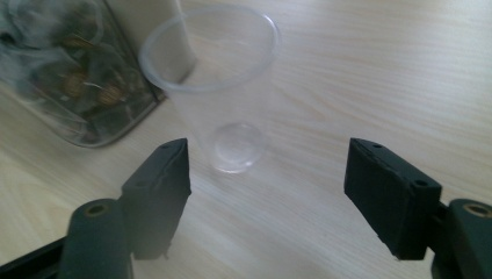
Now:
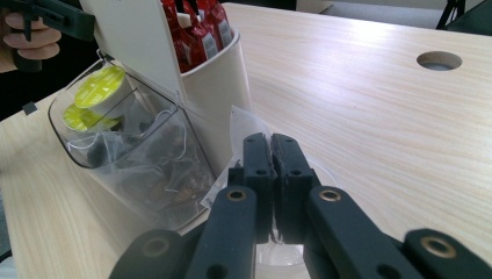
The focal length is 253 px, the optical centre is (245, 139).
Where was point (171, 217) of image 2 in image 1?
[99, 125]
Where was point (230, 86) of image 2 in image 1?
out of view
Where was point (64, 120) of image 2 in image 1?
out of view
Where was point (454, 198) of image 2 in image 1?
[375, 72]
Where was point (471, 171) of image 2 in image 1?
[387, 51]
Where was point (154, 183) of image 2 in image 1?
[69, 74]
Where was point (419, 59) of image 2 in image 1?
out of view
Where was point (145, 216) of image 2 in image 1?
[67, 125]
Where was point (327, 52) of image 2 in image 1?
out of view
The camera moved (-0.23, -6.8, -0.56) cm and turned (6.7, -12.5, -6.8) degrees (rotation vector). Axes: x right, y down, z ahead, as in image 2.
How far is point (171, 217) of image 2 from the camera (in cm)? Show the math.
Same point in image 1: (99, 125)
Lens distortion: small
Corrected for the turn = (99, 125) rotated by (-6.7, 12.5, 6.8) degrees = (166, 142)
Disparity in y = 142 - 217 = -75 px
Pixels from centre = 142 - 139 = 3 px
Depth = (focal length * move down - pixels from centre * move ahead) / disparity = (253 * (-6.8) - 3 * (-0.56)) / (-75) = (-1720.4 - (-1.68)) / (-75) = -1718.72 / (-75) = 22.9 cm
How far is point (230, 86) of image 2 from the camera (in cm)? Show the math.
Same point in image 1: out of view, so can't triangulate
Depth: about 19.8 cm
